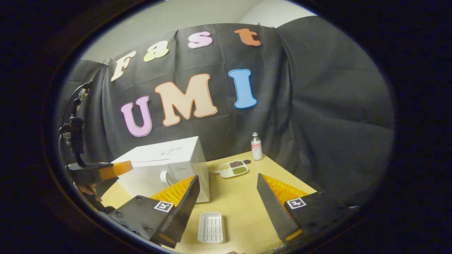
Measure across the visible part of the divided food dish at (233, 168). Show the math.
Actual span ~ 17.1 cm
Edges: (217, 173), (247, 166)
Span in the image = sqrt((247 - 217)**2 + (173 - 166)**2) = 31 px
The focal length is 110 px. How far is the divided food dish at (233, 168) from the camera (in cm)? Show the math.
Distance = focal length * actual span / span in the image = 110 * 17.1 / 31 = 60.7 cm
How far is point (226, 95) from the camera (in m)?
0.686
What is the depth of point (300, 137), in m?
0.779
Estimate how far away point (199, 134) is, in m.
0.721
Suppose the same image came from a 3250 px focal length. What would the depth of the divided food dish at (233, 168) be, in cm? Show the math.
Distance = focal length * actual span / span in the image = 3250 * 17.1 / 31 = 1792.7 cm
